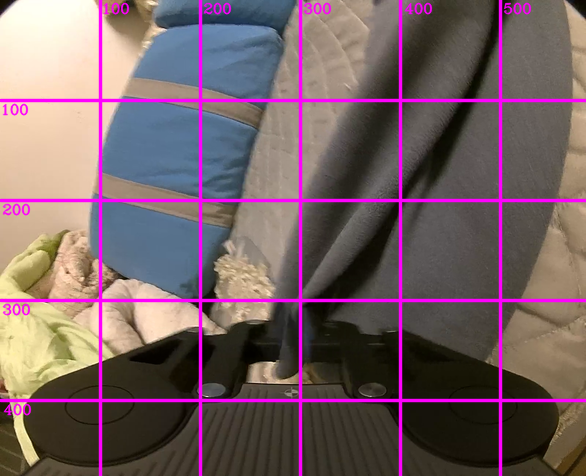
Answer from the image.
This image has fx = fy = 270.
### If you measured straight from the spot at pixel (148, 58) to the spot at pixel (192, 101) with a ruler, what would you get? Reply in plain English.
I get 19.3 centimetres.

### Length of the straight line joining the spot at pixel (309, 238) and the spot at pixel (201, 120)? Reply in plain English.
About 41.8 centimetres, straight-line.

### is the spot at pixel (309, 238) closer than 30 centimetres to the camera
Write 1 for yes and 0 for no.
1

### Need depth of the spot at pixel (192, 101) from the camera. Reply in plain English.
Approximately 45.1 centimetres.

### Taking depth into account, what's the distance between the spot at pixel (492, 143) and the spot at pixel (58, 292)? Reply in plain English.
approx 75.5 centimetres

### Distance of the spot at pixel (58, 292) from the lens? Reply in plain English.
Roughly 46.2 centimetres from the viewpoint.

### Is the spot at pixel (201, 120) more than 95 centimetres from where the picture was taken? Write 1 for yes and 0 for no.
0

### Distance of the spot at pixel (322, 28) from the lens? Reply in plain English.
Maybe 28.6 centimetres.

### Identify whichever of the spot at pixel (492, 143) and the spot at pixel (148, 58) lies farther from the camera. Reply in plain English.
Probably the spot at pixel (148, 58).

